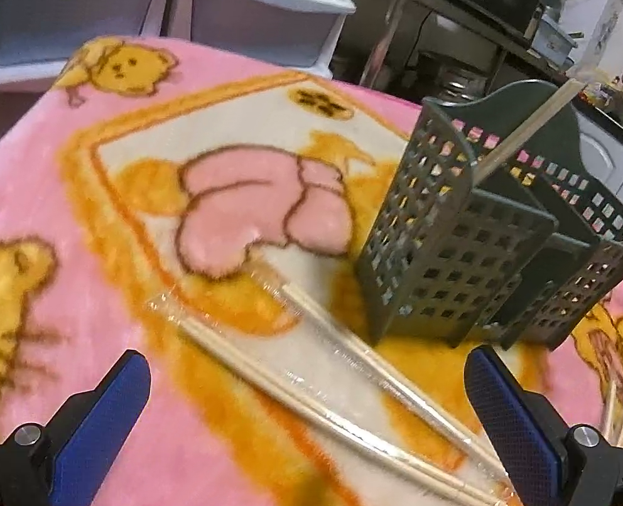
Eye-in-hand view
> i need the depth for the surface at (x=424, y=243)
A rough figure will do.
about 182 mm
> How far is the surface at (x=517, y=7) from where the picture was taken? A rough figure will do.
about 730 mm
> distance from the surface at (x=574, y=117) to the surface at (x=265, y=100)? A rough figure will do.
about 336 mm
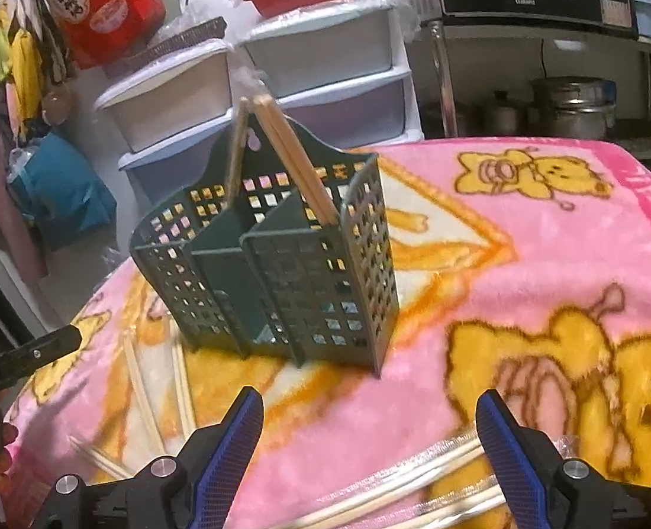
> i need the depth for the surface at (x=561, y=421)
A rough figure will do.
about 156 mm
> How far is the surface at (x=513, y=60) from where the picture was taken? A rough figure will do.
about 965 mm
> distance from the surface at (x=259, y=298) to the surface at (x=561, y=421)? A rough figure will do.
about 196 mm
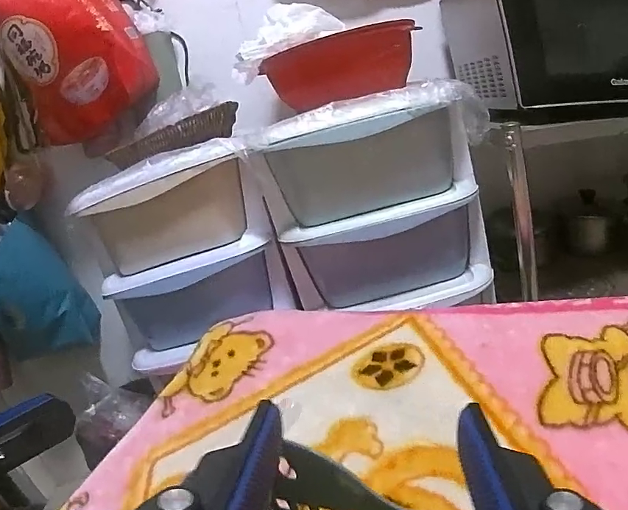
> i need the depth for the surface at (x=492, y=497)
A rough figure will do.
about 76 mm
> How far is the surface at (x=18, y=171) from where the picture was taken? A rough figure will do.
about 923 mm
> distance from the surface at (x=417, y=129) to the surface at (x=557, y=342)? A rough figure will do.
about 382 mm
